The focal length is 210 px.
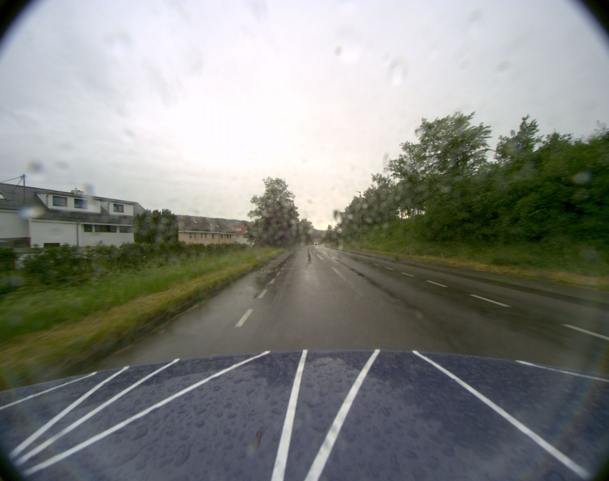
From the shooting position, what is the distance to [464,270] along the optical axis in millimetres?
9671

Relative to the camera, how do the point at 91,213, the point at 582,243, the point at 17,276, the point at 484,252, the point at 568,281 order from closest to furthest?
the point at 17,276
the point at 568,281
the point at 582,243
the point at 484,252
the point at 91,213

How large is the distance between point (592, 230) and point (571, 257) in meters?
1.00

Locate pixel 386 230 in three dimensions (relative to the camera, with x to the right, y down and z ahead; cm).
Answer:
(1200, -186, 3191)

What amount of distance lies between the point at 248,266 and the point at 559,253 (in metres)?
13.0

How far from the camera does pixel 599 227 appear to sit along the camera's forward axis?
676 cm

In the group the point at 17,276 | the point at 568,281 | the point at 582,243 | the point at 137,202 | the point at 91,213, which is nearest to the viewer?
the point at 17,276

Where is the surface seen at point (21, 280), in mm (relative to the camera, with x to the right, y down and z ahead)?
(-8106, 1070, 6096)

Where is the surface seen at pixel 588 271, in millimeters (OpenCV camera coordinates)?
(8630, 874, 6524)

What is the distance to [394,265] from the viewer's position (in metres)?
13.0

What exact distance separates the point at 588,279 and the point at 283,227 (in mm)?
34098

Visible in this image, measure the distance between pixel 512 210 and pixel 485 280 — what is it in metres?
5.38

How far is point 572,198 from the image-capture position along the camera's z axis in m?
7.85

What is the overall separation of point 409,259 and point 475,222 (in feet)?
15.2

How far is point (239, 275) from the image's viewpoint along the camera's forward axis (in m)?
9.37

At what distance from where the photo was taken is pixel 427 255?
14713 millimetres

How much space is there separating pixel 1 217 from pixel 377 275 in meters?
34.3

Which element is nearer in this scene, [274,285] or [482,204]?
[274,285]

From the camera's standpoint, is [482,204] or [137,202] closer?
[482,204]

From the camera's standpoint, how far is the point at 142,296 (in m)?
5.28

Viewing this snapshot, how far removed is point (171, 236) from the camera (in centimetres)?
2652

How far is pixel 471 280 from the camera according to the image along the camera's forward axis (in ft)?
24.3

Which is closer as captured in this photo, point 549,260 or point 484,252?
point 549,260
